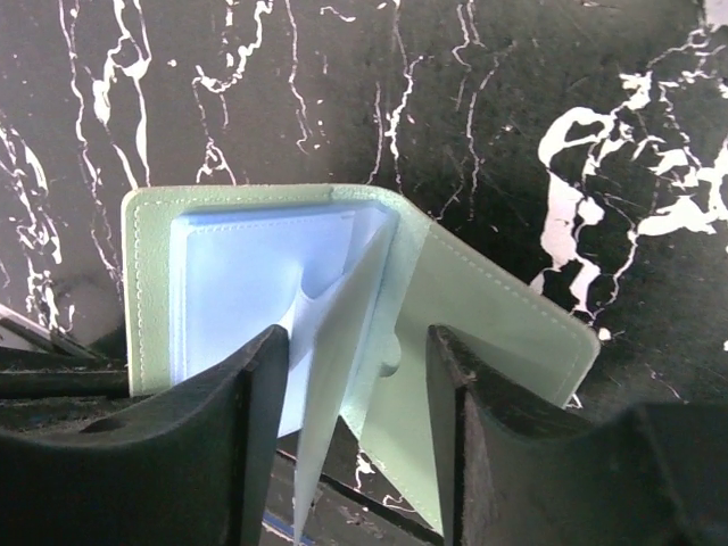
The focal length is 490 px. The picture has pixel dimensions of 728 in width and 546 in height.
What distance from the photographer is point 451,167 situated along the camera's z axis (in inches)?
6.55

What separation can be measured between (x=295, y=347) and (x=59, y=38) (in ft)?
0.66

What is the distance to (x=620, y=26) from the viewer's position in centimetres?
12.6

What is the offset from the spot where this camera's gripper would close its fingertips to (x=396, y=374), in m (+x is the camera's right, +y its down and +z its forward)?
(0.013, 0.015, 0.015)

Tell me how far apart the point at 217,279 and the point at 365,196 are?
0.162 feet

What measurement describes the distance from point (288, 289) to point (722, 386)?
140 millimetres

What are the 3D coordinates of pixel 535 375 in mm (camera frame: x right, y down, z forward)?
(44, 26, 125)

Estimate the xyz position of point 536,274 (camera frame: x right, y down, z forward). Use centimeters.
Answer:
(5.9, 0.1, 16.7)

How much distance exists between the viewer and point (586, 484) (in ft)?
0.13

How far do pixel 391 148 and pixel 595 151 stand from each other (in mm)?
67

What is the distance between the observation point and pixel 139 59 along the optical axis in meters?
0.22

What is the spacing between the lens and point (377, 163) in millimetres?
180

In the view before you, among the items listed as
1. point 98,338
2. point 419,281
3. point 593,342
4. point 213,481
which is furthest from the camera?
point 98,338

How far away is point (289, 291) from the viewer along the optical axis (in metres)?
0.15

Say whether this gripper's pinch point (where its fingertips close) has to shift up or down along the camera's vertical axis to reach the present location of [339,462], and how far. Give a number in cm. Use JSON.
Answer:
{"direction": "down", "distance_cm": 8.4}

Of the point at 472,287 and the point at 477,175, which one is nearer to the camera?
the point at 472,287

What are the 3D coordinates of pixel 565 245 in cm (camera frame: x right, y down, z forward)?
(6.6, -0.9, 15.7)

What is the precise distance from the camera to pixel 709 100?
123mm

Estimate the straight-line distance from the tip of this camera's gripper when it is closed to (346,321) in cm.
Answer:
0.9

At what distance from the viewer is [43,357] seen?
14.2cm

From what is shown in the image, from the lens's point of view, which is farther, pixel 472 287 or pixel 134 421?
pixel 472 287

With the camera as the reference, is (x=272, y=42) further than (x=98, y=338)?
No

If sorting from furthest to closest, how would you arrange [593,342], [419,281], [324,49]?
[324,49] > [419,281] > [593,342]

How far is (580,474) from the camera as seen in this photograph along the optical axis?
40 mm

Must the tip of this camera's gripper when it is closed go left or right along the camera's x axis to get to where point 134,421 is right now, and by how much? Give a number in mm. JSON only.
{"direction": "left", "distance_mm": 33}

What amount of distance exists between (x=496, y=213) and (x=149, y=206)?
0.348 feet
